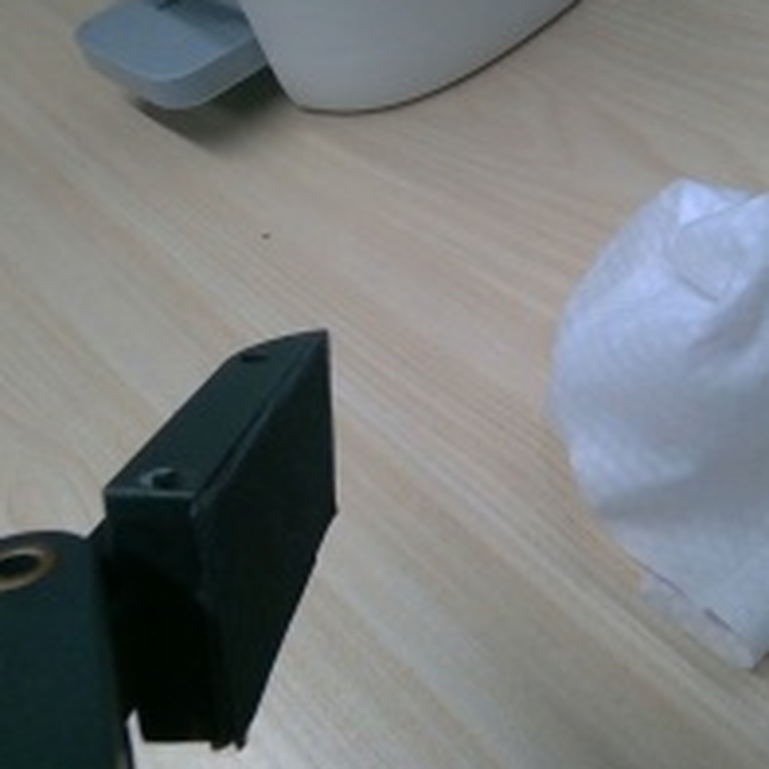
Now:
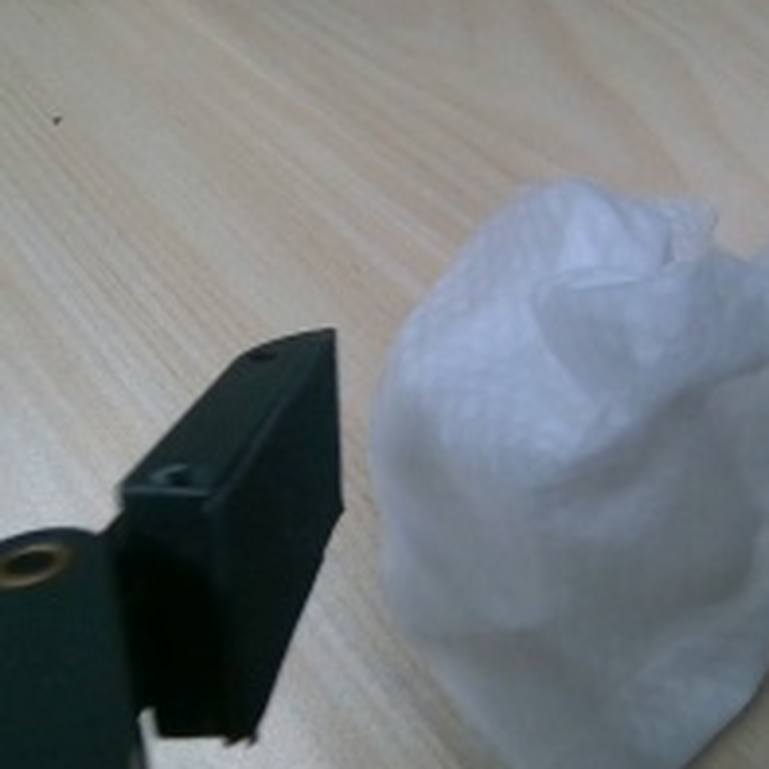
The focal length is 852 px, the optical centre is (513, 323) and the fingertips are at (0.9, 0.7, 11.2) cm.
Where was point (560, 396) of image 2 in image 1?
[691, 304]
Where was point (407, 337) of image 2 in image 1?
[572, 305]
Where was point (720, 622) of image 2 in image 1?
out of view
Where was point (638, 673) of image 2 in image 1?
out of view
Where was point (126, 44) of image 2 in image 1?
[311, 183]
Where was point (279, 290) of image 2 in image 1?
[452, 326]
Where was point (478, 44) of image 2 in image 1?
[573, 151]
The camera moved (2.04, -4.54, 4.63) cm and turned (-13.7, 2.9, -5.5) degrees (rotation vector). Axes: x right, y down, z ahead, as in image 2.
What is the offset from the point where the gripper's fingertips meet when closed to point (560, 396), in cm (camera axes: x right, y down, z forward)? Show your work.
Match in image 1: (691, 304)
Lens distortion: small
Corrected for the turn = (691, 304) rotated by (13.7, -2.9, 5.5) degrees = (662, 112)
Shift in y = 112 − 396 = -284 px
Pixels from centre = 112 − 323 = -211 px
Depth = (focal length × move down − pixels from centre × move ahead) / shift = (852 × (-4.54) − (-211) × 4.63) / (-284) = (-3868.08 − (-976.93)) / (-284) = -2891.15 / (-284) = 10.2 cm
Right of the camera = (x − centre x) × depth / focal length = (560 − 513) × 10.2 / 852 = 0.6 cm
Down from the camera = (y − centre y) × depth / focal length = (396 − 323) × 10.2 / 852 = 0.9 cm
From the fingertips = (right, down, depth) − fingertips = (0.6, 0.9, 10.2) − (0.9, 0.7, 11.2) = (-0.3, 0.2, -1.0) cm
If I closed now, would that point be between the fingertips? yes
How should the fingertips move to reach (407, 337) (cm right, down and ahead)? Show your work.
Match in image 1: (572, 305)
Lens distortion: small
Corrected for the turn = (572, 305) rotated by (13.7, -2.9, 5.5) degrees = (541, 101)
Shift in y = 101 − 337 = -236 px
Pixels from centre = 101 − 323 = -222 px
Depth = (focal length × move down − pixels from centre × move ahead) / shift = (852 × (-4.54) − (-222) × 4.63) / (-236) = (-3868.08 − (-1027.86)) / (-236) = -2840.22 / (-236) = 12.0 cm
Right of the camera = (x − centre x) × depth / focal length = (407 − 513) × 12.0 / 852 = -1.5 cm
Down from the camera = (y − centre y) × depth / focal length = (337 − 323) × 12.0 / 852 = 0.2 cm
From the fingertips = (right, down, depth) − fingertips = (-1.5, 0.2, 12.0) − (0.9, 0.7, 11.2) = (-2.4, -0.5, 0.8) cm
If I closed now, would that point be between the fingertips? maybe
